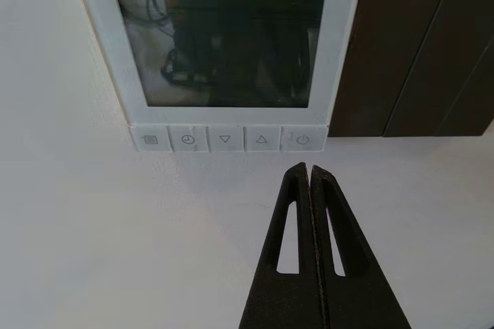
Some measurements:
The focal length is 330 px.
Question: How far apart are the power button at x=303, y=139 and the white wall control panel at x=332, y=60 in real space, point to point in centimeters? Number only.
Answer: 3.8

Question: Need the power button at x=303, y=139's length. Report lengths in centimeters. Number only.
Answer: 2.0

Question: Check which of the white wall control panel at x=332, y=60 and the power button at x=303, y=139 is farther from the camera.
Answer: power button

